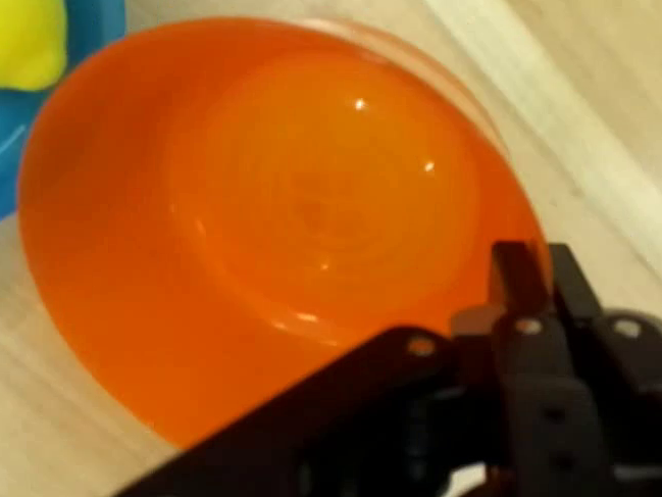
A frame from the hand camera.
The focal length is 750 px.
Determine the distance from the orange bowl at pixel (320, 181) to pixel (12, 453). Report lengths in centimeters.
12.0cm
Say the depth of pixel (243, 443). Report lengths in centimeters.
9.8cm
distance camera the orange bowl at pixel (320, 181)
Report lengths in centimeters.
18.9cm
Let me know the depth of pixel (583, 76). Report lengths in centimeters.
28.8cm
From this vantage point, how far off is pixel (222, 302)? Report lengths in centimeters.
20.6cm
